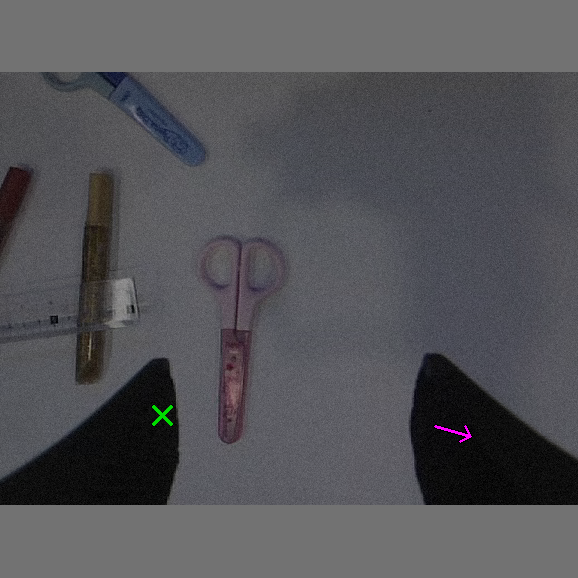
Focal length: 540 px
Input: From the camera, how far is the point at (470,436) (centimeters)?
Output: Roughly 8.8cm from the viewpoint.
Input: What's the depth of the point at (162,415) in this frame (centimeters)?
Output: Depth: 10.7cm.
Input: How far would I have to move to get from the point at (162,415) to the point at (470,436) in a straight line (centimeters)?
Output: 5.6cm or so.
